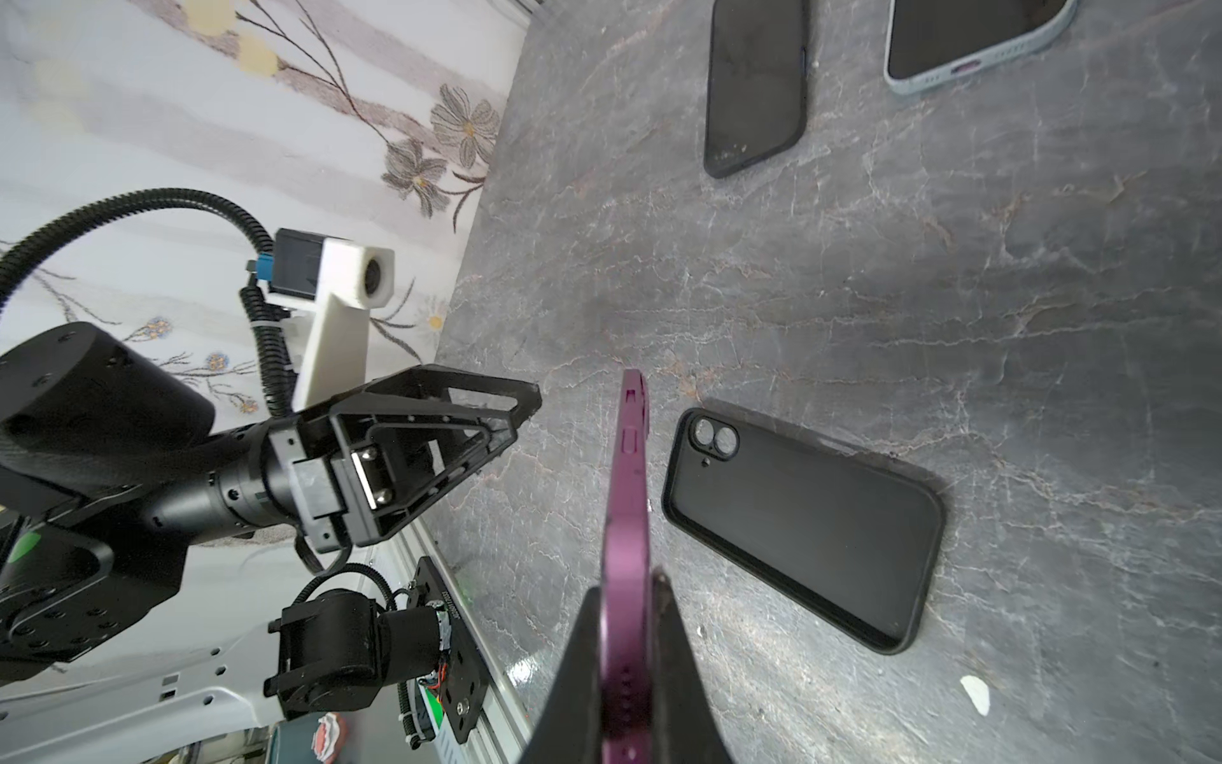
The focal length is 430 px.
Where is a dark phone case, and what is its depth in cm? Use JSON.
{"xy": [821, 521], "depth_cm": 22.6}
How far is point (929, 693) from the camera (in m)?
0.183
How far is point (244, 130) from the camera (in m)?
0.519
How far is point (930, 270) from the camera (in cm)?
21.2
